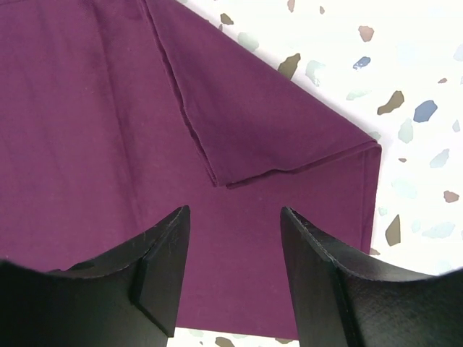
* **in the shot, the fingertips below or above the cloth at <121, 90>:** below
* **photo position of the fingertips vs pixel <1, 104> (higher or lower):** lower
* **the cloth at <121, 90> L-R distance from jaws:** 8.7 cm left
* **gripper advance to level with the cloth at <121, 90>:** 10.7 cm
